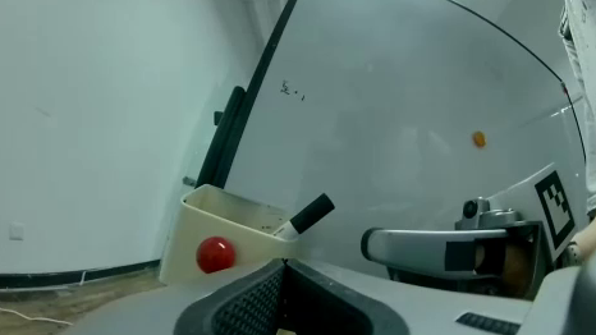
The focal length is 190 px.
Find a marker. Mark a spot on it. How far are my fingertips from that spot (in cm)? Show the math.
Where the fingertips would meet: at (295, 256), depth ≈ 11.0 cm
Marker: at (311, 214), depth ≈ 16.6 cm
Forward = object depth - fingertip depth = 16.6 - 11.0 = 5.6 cm
Right of the fingertips ≈ 1.8 cm
Down from the fingertips ≈ -1.2 cm
Distance = sqrt(forward^2 + right^2 + down^2) = sqrt(5.6^2 + 1.8^2 + (-1.2)^2) = 6.0 cm
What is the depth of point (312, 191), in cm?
27.1
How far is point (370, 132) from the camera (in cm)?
28.9
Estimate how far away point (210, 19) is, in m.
1.659
